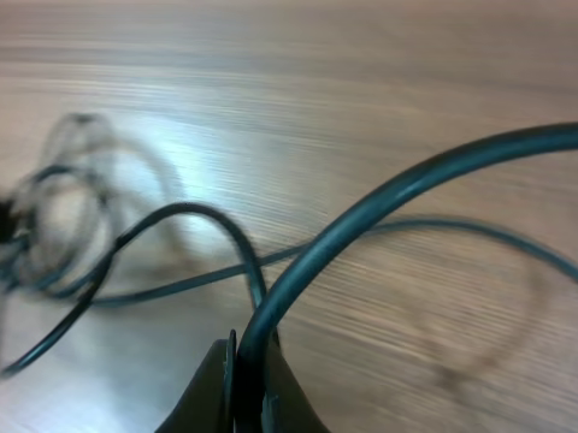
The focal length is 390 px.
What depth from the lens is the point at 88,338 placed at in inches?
9.95

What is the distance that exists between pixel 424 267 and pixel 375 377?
2.57 inches

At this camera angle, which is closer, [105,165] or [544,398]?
[544,398]

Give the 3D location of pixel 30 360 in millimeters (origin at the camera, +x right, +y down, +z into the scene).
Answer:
(-184, 103, 258)

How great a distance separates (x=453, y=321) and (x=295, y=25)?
0.687 feet

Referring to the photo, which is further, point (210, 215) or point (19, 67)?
point (19, 67)

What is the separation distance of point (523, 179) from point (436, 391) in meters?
0.121

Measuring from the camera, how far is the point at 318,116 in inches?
9.90

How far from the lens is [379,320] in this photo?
0.729ft

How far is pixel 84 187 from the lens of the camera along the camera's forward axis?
0.907ft

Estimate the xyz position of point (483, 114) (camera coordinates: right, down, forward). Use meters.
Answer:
(0.109, -0.058, 0.233)

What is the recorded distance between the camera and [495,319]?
0.696 ft

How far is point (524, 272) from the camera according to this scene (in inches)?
8.42

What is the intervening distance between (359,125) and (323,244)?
17.7 cm

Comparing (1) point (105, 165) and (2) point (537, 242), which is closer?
(2) point (537, 242)

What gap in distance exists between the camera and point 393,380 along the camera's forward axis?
0.215 m

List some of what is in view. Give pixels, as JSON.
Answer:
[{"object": "black cable strand", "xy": [394, 191]}]

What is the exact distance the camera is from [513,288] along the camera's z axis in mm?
213
